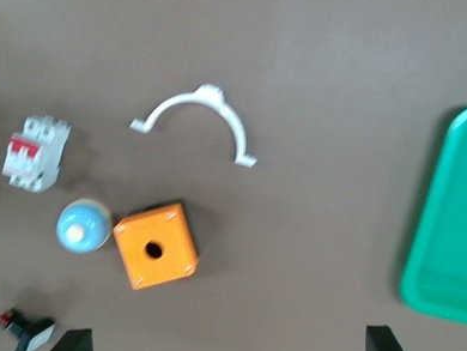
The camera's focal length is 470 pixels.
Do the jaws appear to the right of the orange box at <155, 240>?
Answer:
yes
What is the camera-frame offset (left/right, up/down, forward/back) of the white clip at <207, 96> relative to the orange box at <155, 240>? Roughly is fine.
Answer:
6 centimetres to the right, 17 centimetres up and 2 centimetres forward
